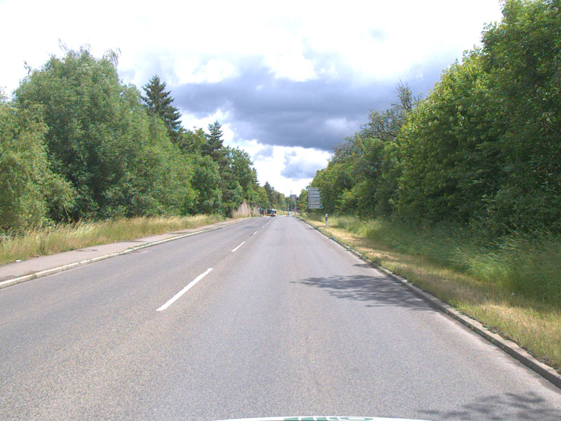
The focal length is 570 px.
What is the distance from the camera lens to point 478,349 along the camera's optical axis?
6.18 m

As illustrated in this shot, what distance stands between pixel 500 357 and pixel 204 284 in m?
6.79

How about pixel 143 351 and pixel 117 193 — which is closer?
pixel 143 351

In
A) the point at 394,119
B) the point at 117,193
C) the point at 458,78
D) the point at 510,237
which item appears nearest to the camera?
the point at 510,237

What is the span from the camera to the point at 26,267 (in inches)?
636

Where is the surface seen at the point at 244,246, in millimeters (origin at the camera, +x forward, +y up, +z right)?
(23562, -1403, -1484)

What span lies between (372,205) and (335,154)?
32422mm

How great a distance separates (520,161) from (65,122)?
29.0m

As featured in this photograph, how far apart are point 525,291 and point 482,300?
8.06 feet

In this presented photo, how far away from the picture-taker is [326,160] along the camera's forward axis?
3108 inches

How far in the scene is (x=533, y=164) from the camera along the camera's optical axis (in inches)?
618

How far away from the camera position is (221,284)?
11.7 meters

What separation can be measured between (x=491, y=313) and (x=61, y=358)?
17.5 feet

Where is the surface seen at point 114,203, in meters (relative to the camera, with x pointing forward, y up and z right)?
(38.17, 0.46, -11.09)

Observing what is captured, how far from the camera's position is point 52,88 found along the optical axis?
3607 cm

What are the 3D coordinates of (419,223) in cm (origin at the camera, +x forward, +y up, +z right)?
(2612, -56, 645)

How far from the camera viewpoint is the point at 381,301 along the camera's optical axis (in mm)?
9559

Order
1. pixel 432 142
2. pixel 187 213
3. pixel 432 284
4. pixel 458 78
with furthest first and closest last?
pixel 187 213 → pixel 432 142 → pixel 458 78 → pixel 432 284

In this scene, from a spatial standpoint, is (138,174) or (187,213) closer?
(138,174)

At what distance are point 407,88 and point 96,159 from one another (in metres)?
23.7

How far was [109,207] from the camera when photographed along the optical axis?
122ft

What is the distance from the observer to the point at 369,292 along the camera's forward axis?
10.6 metres

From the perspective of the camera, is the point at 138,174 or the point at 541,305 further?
the point at 138,174
